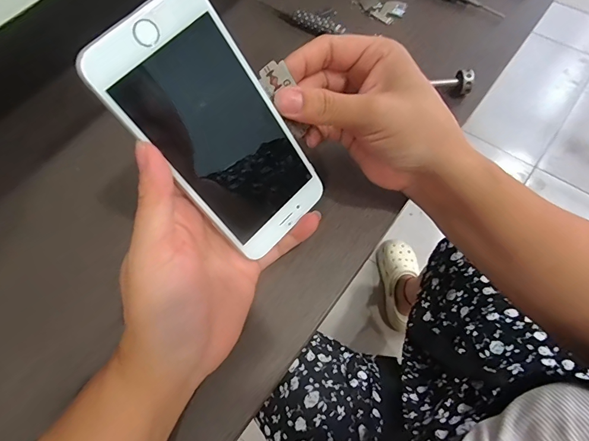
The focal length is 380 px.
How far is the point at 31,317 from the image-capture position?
0.838 feet

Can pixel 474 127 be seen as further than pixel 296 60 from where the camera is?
Yes

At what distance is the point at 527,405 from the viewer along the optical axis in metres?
0.253

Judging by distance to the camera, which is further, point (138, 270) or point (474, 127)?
point (474, 127)

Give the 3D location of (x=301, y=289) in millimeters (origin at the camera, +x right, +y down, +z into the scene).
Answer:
(4, 44, 241)

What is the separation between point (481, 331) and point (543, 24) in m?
1.444

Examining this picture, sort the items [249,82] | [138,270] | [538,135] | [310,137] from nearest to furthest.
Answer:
1. [138,270]
2. [249,82]
3. [310,137]
4. [538,135]

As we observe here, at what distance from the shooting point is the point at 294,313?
0.234 m

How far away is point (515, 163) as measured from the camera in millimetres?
1257

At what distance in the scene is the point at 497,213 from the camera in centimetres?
23.3

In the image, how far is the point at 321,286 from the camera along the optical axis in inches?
9.57

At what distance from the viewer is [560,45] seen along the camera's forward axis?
1.429m

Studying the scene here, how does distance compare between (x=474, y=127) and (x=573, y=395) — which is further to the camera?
(x=474, y=127)

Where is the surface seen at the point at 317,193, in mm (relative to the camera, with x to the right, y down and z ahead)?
(14, -17, 237)

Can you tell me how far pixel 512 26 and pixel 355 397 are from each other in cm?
44.4

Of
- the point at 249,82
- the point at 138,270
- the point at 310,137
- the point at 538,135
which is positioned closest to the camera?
the point at 138,270

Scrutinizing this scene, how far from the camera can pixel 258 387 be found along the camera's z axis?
0.712ft

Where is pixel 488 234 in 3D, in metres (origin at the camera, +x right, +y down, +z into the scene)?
(0.123, 0.009, 0.246)

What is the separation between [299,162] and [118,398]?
149 millimetres

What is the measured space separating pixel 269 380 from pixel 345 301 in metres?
0.873

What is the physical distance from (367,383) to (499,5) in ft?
1.505

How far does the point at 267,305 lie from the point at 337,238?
2.54 inches

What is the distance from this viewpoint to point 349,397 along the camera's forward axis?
1.617 ft
